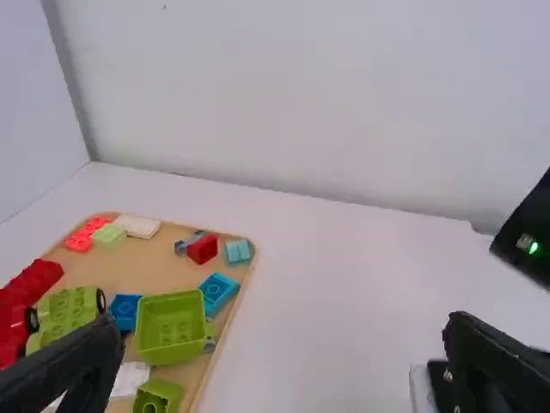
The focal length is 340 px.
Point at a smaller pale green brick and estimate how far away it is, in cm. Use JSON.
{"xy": [109, 236], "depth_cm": 45.4}
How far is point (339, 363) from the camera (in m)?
0.347
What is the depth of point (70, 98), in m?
0.582
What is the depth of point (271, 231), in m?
0.515
